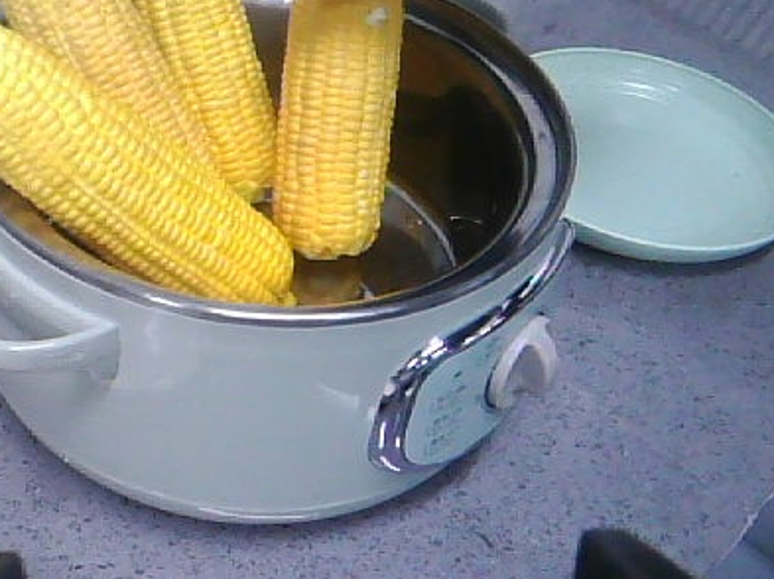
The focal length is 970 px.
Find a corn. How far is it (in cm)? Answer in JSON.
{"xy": [87, 160], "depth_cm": 32.6}
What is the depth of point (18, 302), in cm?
32.9
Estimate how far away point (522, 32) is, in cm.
70.6
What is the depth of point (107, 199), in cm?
33.5
